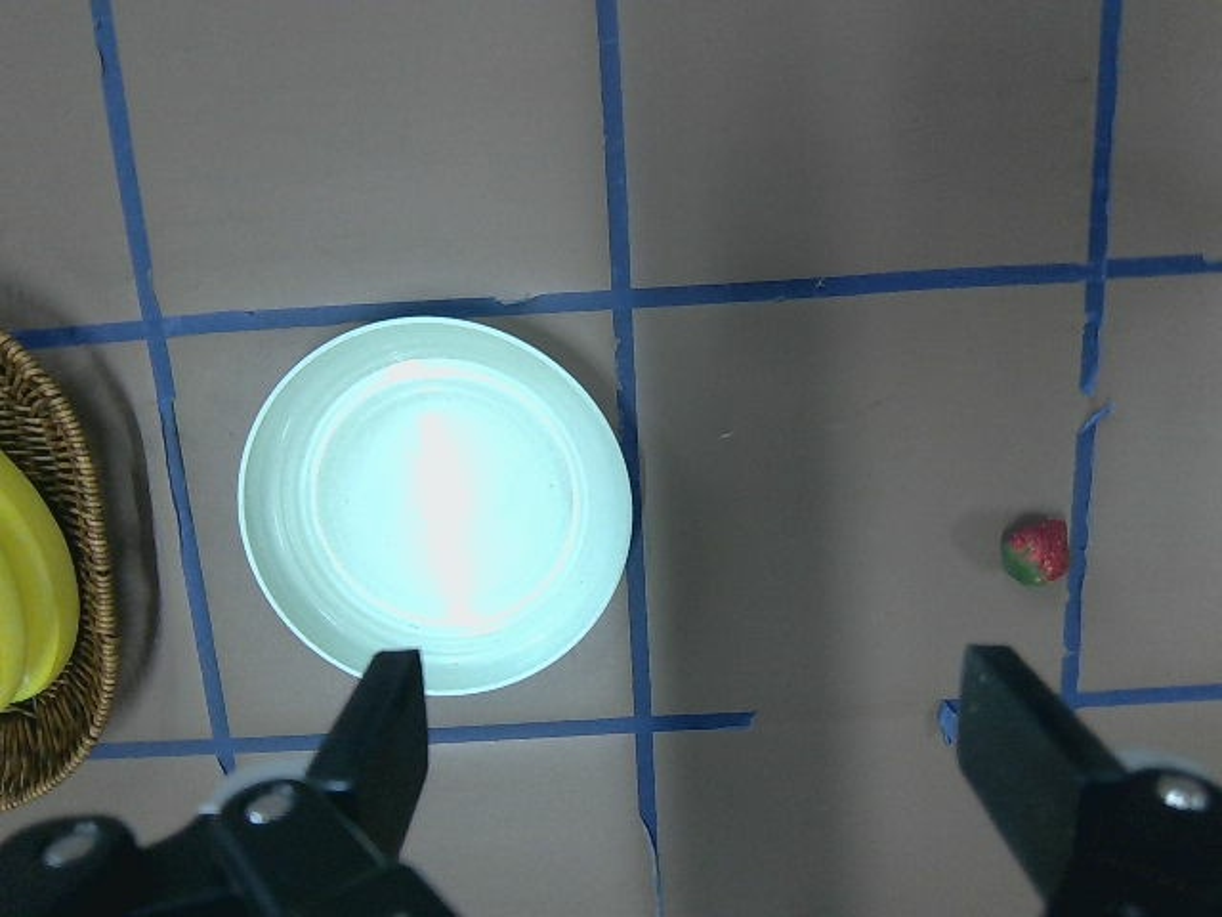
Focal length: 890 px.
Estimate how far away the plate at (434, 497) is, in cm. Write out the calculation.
Physical span ~ 19.7 cm
Edge pixels: (243, 455), (624, 552)
Span in pixels = sqrt((624 - 243)**2 + (552 - 455)**2) = 393 px
Depth = focal length * physical span / span in pixels = 890 * 19.7 / 393 = 44.6 cm
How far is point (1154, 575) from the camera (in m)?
0.49
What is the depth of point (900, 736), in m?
0.51
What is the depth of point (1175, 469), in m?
0.47
